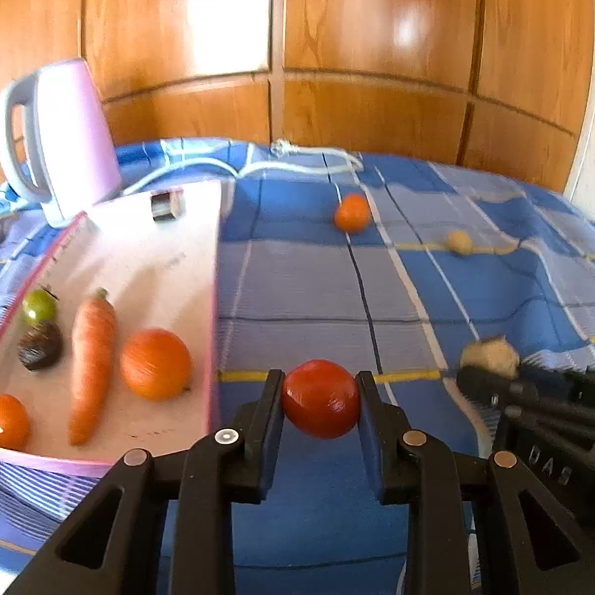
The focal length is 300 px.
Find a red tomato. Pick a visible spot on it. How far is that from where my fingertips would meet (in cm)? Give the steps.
Where the fingertips would meet: pixel (317, 378), depth ≈ 13.1 cm
Red tomato: pixel (321, 398), depth ≈ 9.8 cm
Forward = object depth - fingertip depth = 9.8 - 13.1 = -3.3 cm
Right of the fingertips ≈ 0.1 cm
Down from the fingertips ≈ -0.1 cm
Straight-line distance = sqrt(forward^2 + right^2 + down^2) = sqrt((-3.3)^2 + 0.1^2 + (-0.1)^2) = 3.3 cm
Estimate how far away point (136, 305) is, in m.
0.200
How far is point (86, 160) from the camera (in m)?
0.288
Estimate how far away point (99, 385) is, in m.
0.131
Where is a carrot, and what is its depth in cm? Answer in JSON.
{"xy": [91, 365], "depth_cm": 13.4}
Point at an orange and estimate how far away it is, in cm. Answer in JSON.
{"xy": [155, 363], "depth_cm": 12.9}
